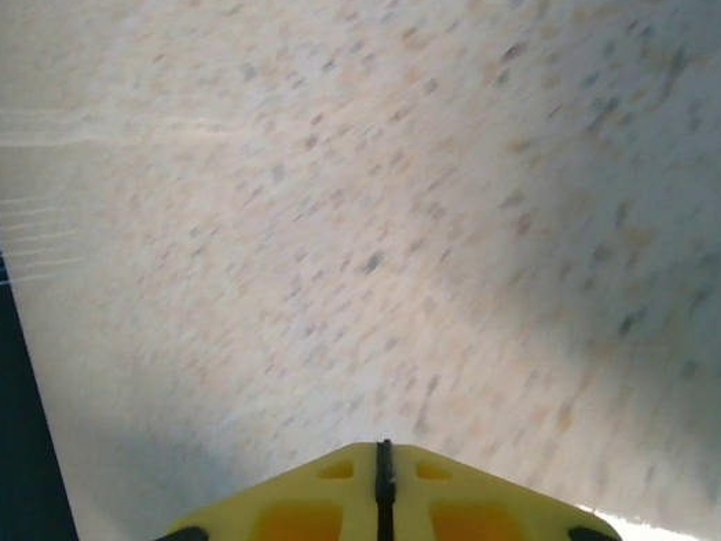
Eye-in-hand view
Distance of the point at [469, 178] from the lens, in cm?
Estimated at 11.1 centimetres.

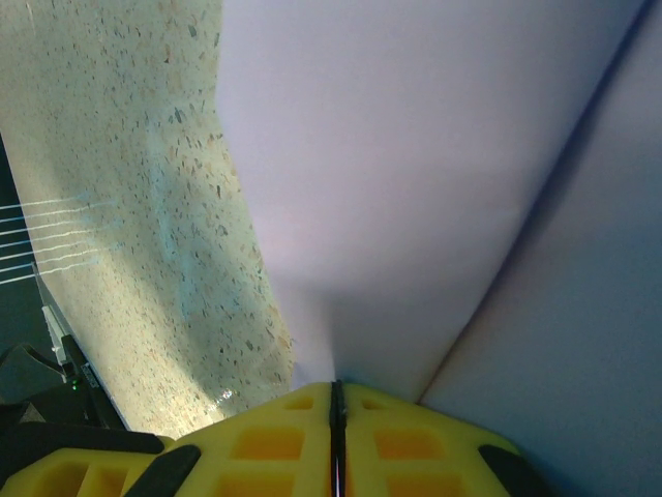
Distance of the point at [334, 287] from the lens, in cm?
Estimated at 8.6 centimetres.

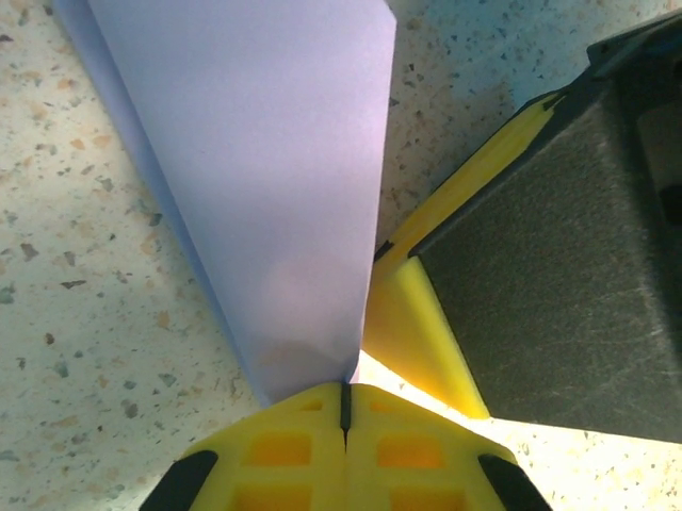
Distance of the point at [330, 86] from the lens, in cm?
Estimated at 9.0 centimetres.

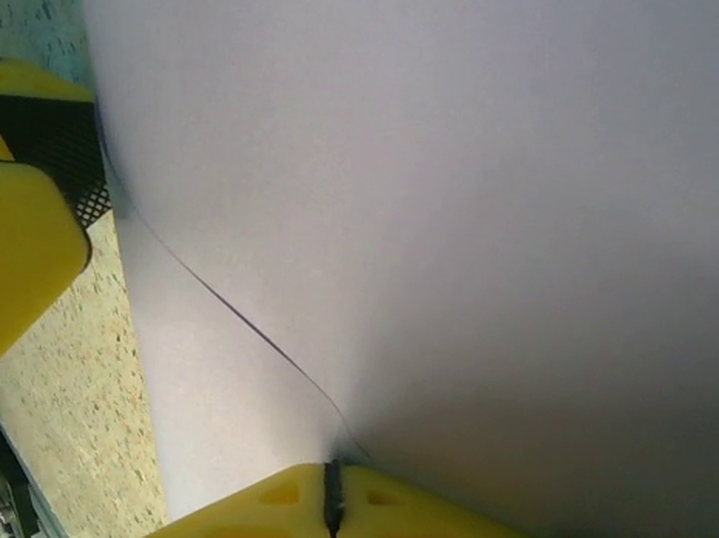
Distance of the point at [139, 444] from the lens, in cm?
Estimated at 16.8 centimetres.

